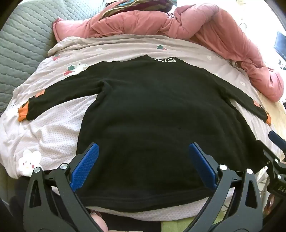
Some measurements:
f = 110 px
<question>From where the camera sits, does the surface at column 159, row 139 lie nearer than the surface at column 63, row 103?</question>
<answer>yes</answer>
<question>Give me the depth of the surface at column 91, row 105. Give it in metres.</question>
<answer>It's about 0.207 m away.</answer>
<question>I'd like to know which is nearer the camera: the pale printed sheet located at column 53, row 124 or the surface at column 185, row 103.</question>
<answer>It's the pale printed sheet located at column 53, row 124.</answer>
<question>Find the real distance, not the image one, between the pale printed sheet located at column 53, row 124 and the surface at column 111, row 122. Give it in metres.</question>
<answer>It's about 0.131 m.</answer>
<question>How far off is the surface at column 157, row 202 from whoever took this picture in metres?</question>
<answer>That's 0.125 m.</answer>
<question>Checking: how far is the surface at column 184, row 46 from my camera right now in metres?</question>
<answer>0.519 m, roughly.</answer>
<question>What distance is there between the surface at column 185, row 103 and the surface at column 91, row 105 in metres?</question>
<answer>~0.209 m</answer>
